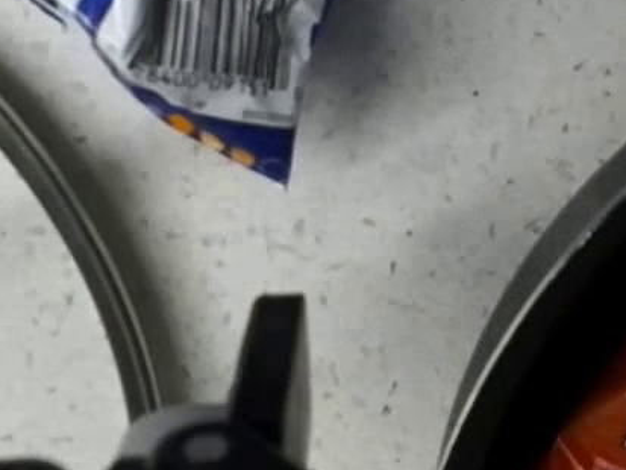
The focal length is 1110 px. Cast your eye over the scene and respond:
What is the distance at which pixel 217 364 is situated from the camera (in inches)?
10.45

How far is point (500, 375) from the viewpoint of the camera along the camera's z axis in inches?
7.89

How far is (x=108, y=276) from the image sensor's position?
0.251 meters

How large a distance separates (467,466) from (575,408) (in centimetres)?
4.7

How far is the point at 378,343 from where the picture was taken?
0.862ft

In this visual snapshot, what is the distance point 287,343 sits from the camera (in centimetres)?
14.1

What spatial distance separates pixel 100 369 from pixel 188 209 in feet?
0.147

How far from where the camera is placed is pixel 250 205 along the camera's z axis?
0.253m

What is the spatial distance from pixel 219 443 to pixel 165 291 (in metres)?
0.148

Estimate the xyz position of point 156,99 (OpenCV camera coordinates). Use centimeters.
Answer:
(-2.8, -2.4, 20.0)

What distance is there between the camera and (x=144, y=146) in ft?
0.817

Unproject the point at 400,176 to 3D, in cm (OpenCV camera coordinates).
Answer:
(2.0, -1.3, 25.0)

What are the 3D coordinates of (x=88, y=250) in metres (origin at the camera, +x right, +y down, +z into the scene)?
(-0.049, 0.003, 0.247)

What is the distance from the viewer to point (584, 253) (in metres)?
0.194

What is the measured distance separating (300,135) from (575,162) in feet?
0.206

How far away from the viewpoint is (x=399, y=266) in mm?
256
